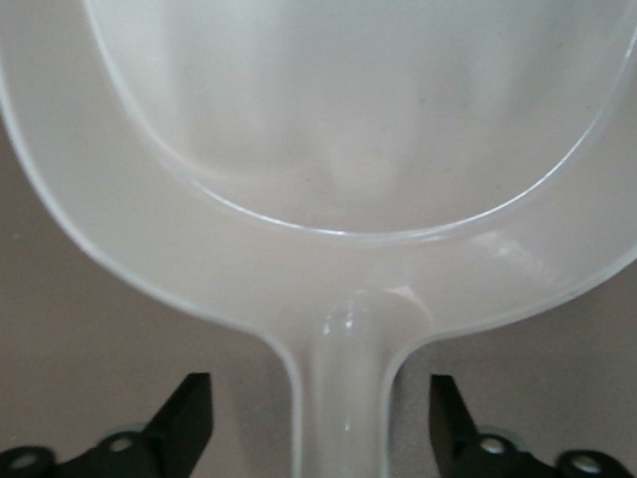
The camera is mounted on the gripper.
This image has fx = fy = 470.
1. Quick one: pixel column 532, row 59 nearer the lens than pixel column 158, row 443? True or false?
False
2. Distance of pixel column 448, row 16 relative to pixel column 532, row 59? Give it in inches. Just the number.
1.3
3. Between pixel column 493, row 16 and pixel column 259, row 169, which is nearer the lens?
pixel column 493, row 16
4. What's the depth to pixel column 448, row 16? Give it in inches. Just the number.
6.3
